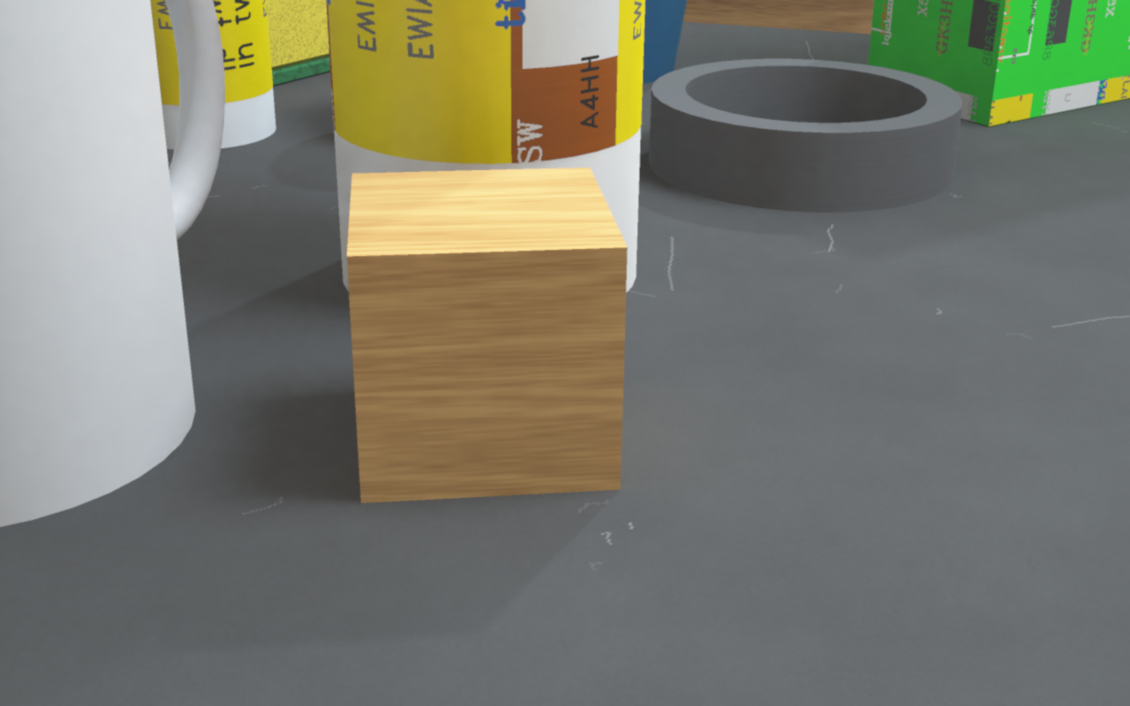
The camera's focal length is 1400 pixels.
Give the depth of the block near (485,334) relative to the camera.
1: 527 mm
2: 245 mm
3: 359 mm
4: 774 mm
2: 245 mm
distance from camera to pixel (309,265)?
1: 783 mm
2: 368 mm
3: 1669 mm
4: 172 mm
2: 368 mm
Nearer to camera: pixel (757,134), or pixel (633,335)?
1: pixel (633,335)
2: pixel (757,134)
1: pixel (633,335)
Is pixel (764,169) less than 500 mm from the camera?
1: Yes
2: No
1: Yes
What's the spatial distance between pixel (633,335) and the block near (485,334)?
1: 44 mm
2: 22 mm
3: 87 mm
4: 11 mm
3: 87 mm
